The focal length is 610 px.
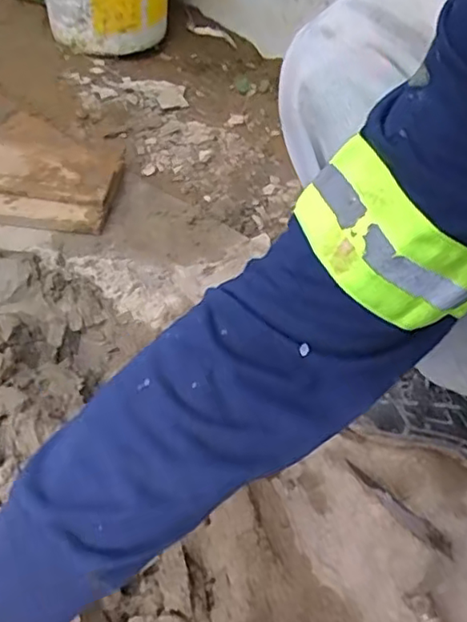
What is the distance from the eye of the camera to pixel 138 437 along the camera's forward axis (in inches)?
12.19

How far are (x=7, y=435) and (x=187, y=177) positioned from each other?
22.75 inches

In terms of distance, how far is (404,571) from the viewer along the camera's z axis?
61.8 centimetres

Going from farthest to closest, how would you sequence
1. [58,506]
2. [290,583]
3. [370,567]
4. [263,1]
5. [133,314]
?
[263,1] > [133,314] > [370,567] > [290,583] > [58,506]

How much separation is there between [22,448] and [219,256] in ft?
1.40

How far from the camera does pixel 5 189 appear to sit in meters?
0.87

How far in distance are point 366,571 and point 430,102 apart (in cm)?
49.4

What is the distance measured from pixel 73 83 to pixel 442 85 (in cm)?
102.2

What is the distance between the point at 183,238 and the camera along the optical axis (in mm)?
889

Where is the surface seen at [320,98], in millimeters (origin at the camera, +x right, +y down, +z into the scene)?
(51, -126, 358)

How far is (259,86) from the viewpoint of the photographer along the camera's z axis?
3.929 feet

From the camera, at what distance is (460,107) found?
0.802ft

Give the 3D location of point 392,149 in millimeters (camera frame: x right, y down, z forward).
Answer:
(70, -72, 271)

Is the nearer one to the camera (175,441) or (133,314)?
(175,441)

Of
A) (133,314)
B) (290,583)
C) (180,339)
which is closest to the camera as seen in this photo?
(180,339)

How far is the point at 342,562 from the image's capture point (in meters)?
0.61

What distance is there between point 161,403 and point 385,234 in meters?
0.14

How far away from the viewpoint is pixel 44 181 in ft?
2.90

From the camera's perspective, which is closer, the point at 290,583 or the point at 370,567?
the point at 290,583

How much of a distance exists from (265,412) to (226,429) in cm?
2.2

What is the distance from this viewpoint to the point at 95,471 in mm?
305

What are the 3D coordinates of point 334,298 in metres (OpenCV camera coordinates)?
(0.048, -0.006, 0.294)

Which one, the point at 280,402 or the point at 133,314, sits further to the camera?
the point at 133,314
